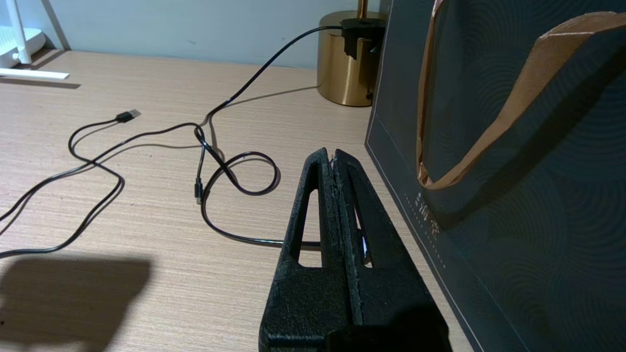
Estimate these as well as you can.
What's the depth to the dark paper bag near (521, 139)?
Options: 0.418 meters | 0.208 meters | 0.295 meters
0.208 meters
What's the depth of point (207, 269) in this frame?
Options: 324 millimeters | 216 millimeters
324 millimeters
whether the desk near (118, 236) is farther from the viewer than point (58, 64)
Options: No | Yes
No
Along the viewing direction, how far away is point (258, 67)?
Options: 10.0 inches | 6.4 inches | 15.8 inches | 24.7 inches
24.7 inches
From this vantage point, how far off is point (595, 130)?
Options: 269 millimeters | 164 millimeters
164 millimeters
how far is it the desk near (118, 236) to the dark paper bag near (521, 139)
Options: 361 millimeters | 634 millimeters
361 millimeters
